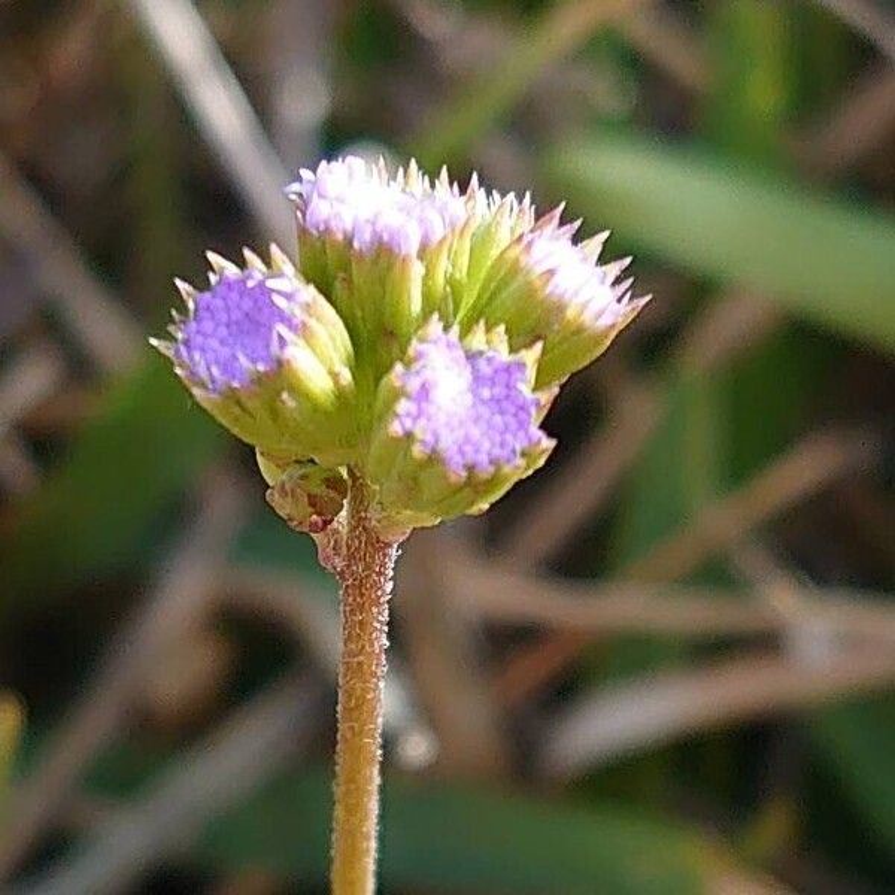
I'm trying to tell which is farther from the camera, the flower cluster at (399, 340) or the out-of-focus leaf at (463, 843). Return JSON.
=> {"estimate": "out-of-focus leaf"}
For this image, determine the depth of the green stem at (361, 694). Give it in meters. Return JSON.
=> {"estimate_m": 0.056}
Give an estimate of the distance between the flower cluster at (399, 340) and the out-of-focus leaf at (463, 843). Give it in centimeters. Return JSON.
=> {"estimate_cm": 3.7}
